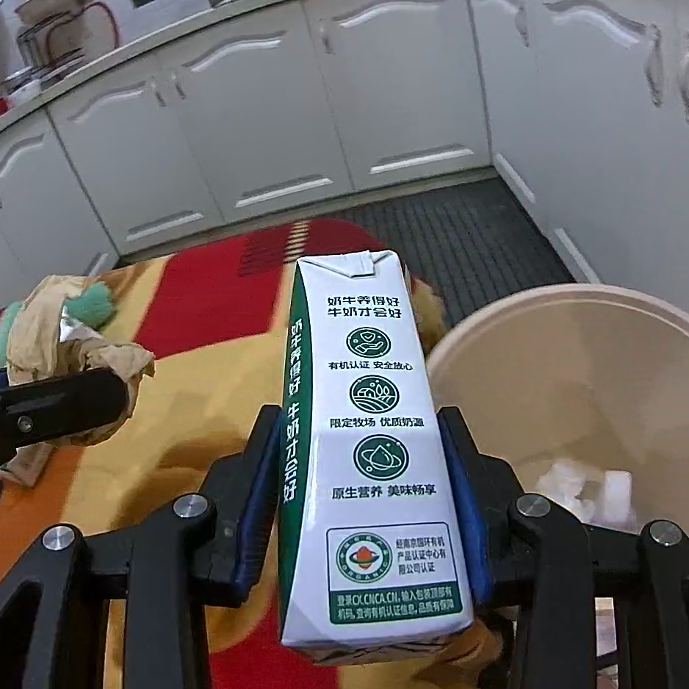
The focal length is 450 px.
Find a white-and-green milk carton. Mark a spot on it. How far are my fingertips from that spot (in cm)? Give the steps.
Where the fingertips would meet: at (355, 431), depth: about 12.9 cm
White-and-green milk carton: at (374, 585), depth: about 7.0 cm
Forward = object depth - fingertip depth = 7.0 - 12.9 = -5.9 cm
Right of the fingertips: about 0.3 cm
Down from the fingertips: about 1.4 cm
Distance = sqrt(forward^2 + right^2 + down^2) = sqrt((-5.9)^2 + 0.3^2 + 1.4^2) = 6.1 cm
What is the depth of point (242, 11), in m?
1.045
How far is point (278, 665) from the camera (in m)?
0.140
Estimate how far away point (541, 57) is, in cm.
74.6
